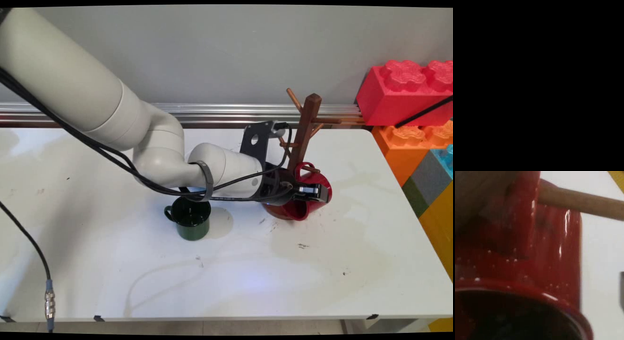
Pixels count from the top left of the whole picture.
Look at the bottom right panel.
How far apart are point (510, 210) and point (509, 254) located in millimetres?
23

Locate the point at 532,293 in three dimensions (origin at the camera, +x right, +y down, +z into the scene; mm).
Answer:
(-3, 17, 158)

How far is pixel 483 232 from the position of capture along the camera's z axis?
6.93 inches

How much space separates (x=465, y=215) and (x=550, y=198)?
0.045 metres

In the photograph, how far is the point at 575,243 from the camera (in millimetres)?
207

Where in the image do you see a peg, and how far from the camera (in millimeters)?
(584, 202), 152 millimeters

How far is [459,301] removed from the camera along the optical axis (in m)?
0.218

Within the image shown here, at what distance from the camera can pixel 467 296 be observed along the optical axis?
21.8 centimetres

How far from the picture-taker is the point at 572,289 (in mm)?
181

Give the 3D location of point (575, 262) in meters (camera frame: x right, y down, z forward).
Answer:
(0.020, 0.004, 0.199)

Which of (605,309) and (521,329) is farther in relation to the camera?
(605,309)

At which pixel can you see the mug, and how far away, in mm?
(512,285), 157 mm

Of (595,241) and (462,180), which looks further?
(595,241)

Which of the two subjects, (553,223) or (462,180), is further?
(553,223)

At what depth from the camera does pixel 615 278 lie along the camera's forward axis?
0.397 m

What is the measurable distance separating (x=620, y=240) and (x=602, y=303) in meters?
0.096

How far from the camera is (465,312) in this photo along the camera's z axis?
0.219 meters

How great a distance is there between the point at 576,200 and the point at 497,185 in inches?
1.39

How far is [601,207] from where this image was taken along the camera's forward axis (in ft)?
0.496
